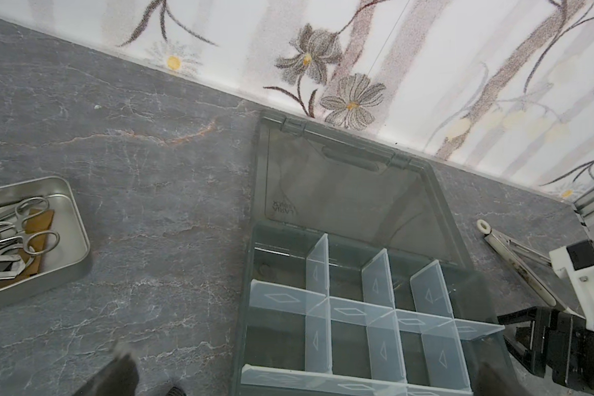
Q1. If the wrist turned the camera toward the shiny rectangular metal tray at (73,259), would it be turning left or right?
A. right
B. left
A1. B

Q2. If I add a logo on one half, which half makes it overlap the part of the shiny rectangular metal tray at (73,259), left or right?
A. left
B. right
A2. A

